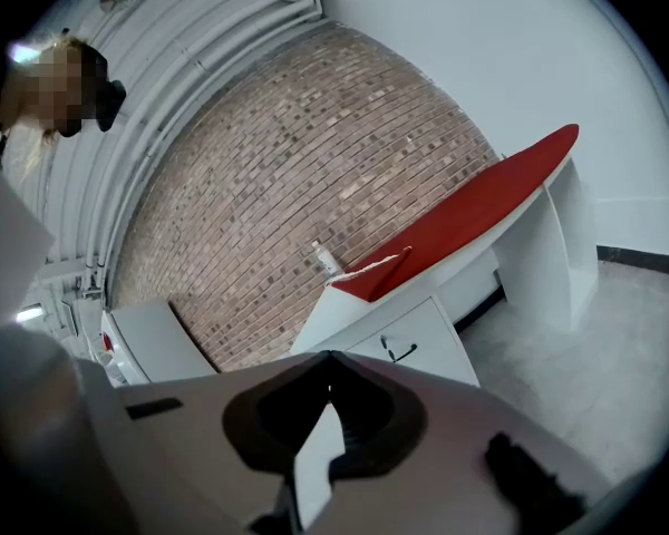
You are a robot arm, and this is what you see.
Prompt: Give me the depth of the spot at (293, 283). In mm, please. No need to be exact. Format: JSON
Response: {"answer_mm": 987}

Prompt: Is the distance from the camera to the spot at (409, 268) smaller than the distance from the camera to the spot at (211, 303)? Format: JSON
Response: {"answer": true}

Prompt: Checking: how far is the spot at (312, 197) from my camera right now (mm)? No need to be exact. Format: JSON
Response: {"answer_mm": 898}

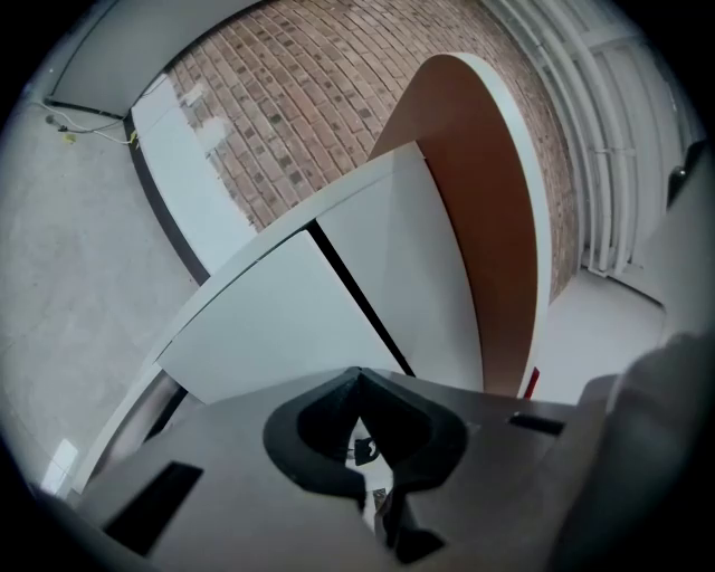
Prompt: Give me the depth of the spot at (306, 274). In mm, please. No need to be exact. Format: JSON
Response: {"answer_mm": 109}

Prompt: Is the distance from the camera to the spot at (447, 227) smaller than the distance from the camera to the spot at (401, 342)? Format: JSON
Response: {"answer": true}

Prompt: Checking: how far is the spot at (442, 228) from my camera right now (mm)? No need to be exact. Format: JSON
Response: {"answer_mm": 100}

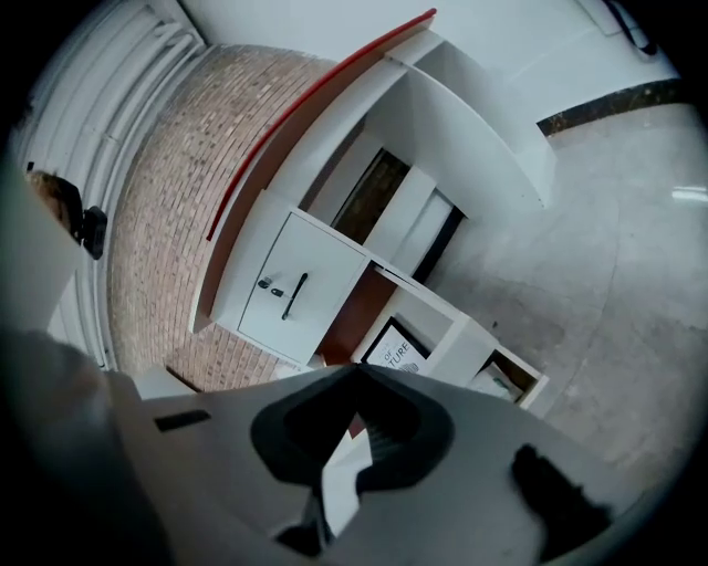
Prompt: Give me the depth of the spot at (243, 158). In mm, please. No need to be exact. Format: JSON
Response: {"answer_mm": 698}

Prompt: Is the distance from the camera to the spot at (362, 135) smaller than the distance from the camera to the spot at (506, 238)? Format: JSON
Response: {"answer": false}

Prompt: Checking: how far is the spot at (287, 247) from my camera right now (mm)? No need to be exact. Format: JSON
Response: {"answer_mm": 312}

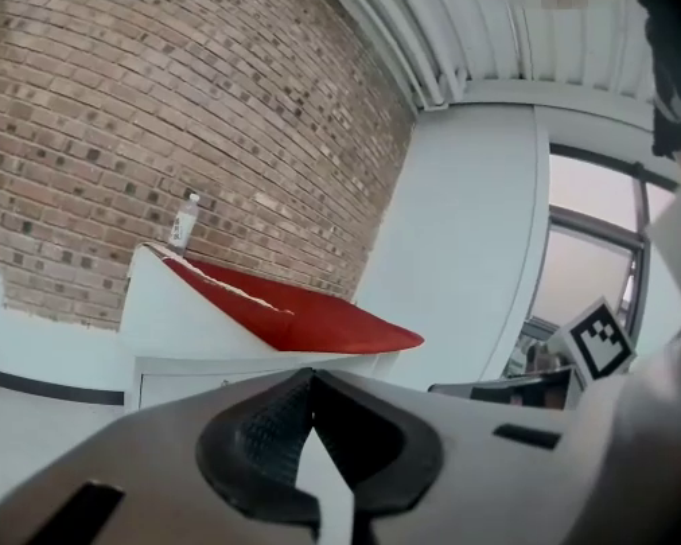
Prompt: Give me the depth of the spot at (455, 111). In mm, please. No need to be exact. Format: JSON
Response: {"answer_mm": 1472}

Prompt: Is the distance from the camera to the spot at (409, 289) smaller than the distance from the camera to the spot at (358, 318)? Format: JSON
Response: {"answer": false}

Prompt: Checking: how far is the spot at (421, 319) from my camera right now (mm)? No need to be exact. Format: JSON
Response: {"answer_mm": 1300}

